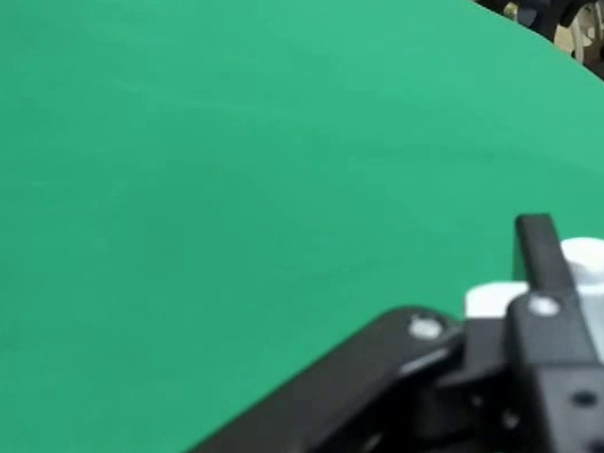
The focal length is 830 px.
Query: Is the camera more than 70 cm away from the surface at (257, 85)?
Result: No.
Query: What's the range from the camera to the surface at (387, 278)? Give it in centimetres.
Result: 45.8 cm from the camera.
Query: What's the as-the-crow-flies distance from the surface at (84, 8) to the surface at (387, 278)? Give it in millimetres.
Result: The distance is about 247 mm.
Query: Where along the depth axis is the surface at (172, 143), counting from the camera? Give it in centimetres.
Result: About 46.4 cm from the camera.
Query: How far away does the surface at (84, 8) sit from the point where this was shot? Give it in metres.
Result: The camera is 0.525 m from the surface at (84, 8).
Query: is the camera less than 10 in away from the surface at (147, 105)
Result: No.
